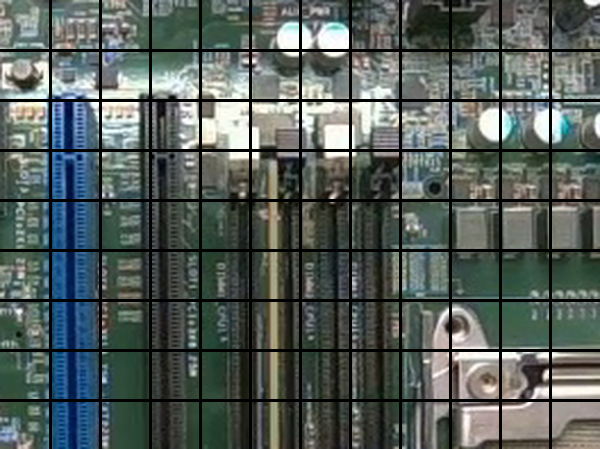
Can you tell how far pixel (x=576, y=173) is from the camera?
21.8 cm
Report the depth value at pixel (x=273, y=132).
21.1 cm
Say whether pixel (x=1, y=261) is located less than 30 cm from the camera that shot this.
yes
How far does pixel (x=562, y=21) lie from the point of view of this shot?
22.2 cm
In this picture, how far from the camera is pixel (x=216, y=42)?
21.4 cm
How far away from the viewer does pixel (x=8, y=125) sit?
20.7 cm
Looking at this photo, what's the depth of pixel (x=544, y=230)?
21.2 cm
